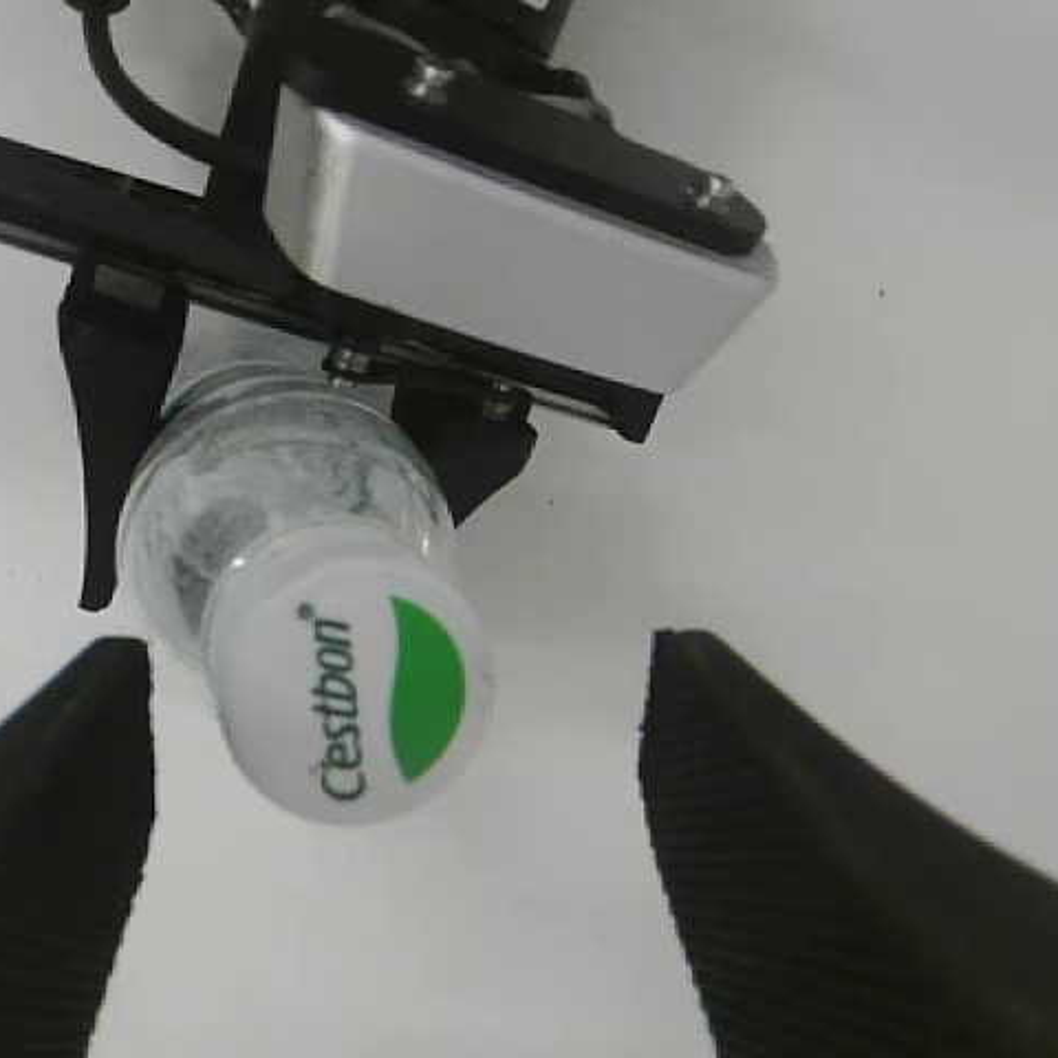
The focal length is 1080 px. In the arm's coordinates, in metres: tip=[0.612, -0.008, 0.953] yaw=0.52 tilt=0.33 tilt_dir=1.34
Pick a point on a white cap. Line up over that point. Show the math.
White cap: pixel (351, 702)
Spot straight below the gripper: (407, 714)
Error right in the picture: about -0.007 m
Error up in the picture: about 0.005 m
Picture right, in the arm's axes = (cos(yaw), sin(yaw)) = (cos(0.52), sin(0.52)) = (0.868, 0.497)
Picture up, in the arm's axes = (-sin(yaw), cos(yaw)) = (-0.497, 0.868)
Move = error right * picture right + error up * picture up = -0.007 * (0.868, 0.497) + 0.005 * (-0.497, 0.868) = (-0.009, 0.001) m
Goal = tip + move = (0.612, -0.008) + (-0.009, 0.001) = (0.603, -0.007) m
Length of the move = sqrt((-0.009)^2 + 0.001^2) = 0.009 m
Lined up already (within 0.02 m)? 0.009 < 0.02, so yes
